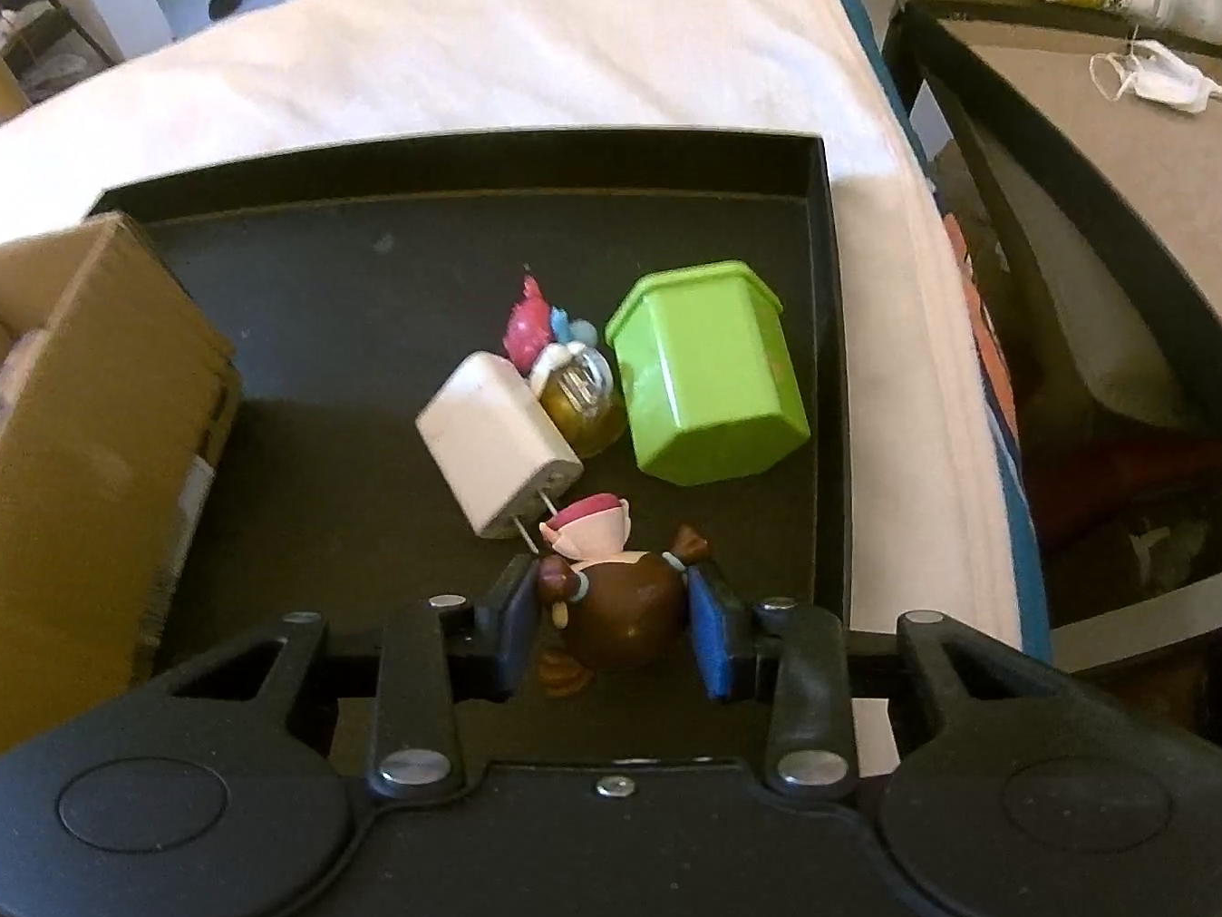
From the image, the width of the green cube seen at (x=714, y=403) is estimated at 5 cm.
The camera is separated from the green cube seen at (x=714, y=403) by 18 cm.
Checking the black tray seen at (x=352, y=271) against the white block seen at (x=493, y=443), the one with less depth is the white block.
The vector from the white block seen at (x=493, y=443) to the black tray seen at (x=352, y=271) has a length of 14 cm.
